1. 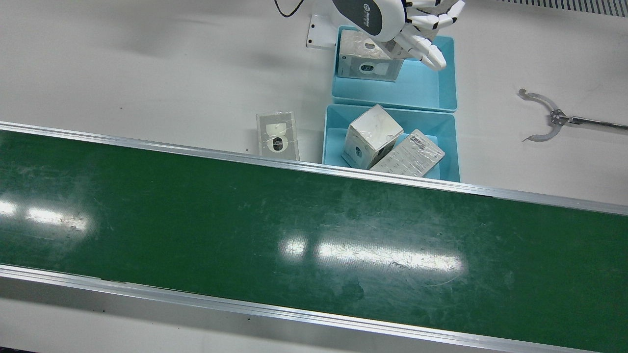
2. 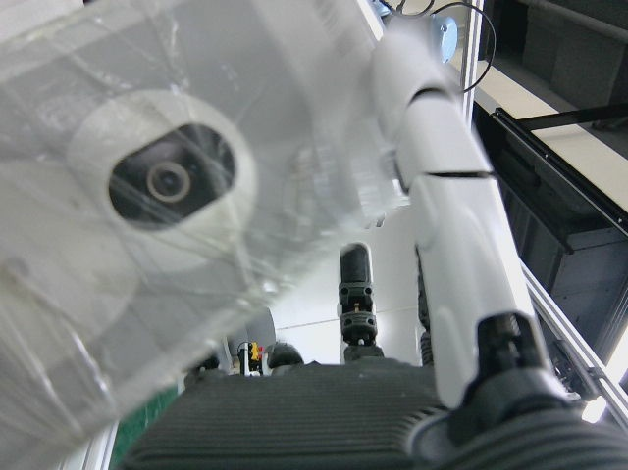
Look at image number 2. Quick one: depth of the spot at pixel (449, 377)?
127 mm

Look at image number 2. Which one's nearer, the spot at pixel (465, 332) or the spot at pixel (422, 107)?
the spot at pixel (465, 332)

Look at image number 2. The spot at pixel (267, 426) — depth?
133 mm

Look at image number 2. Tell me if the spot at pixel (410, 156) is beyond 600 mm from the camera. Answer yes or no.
no

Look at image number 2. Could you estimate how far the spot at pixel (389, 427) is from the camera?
127 mm

